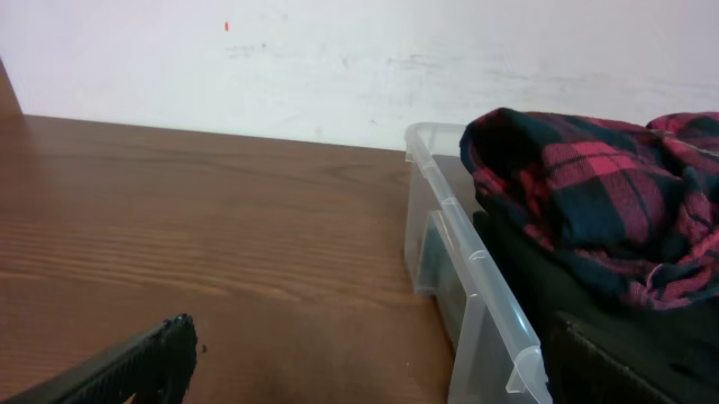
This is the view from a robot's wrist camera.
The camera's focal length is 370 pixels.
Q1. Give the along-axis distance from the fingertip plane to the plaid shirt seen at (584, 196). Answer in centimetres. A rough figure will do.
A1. 10cm

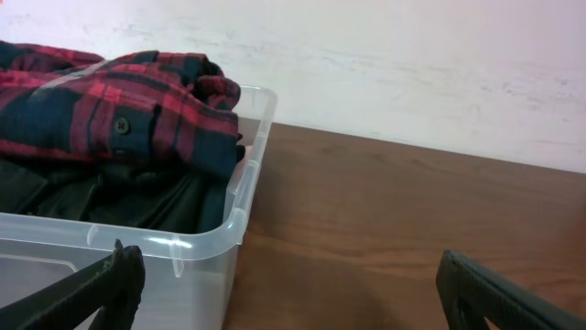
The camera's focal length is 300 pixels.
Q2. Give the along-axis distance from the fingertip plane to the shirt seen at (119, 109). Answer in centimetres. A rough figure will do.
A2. 12cm

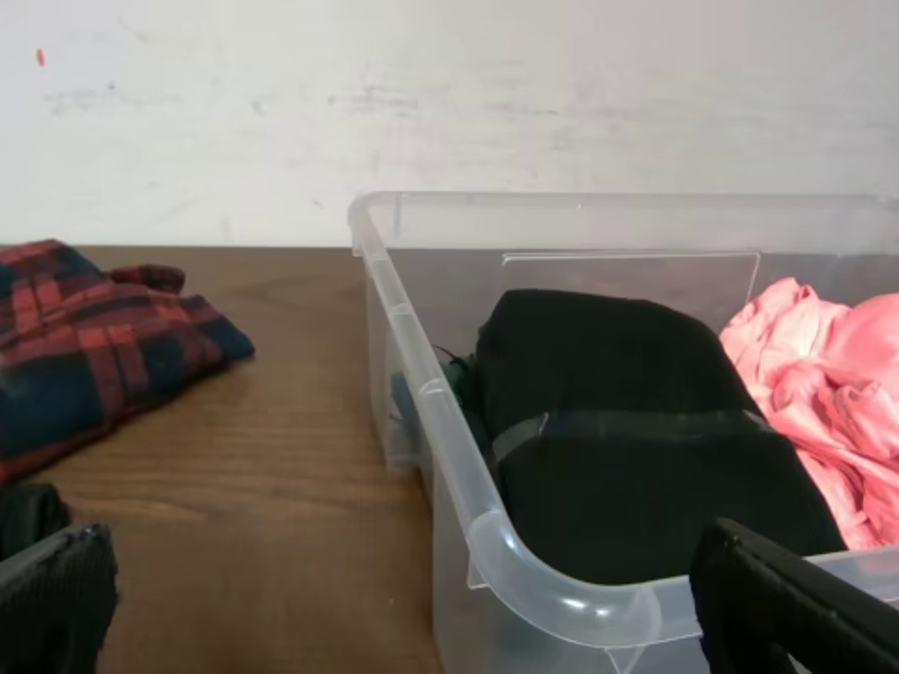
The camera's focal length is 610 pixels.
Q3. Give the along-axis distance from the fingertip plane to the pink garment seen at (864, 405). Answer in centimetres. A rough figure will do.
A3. 18cm

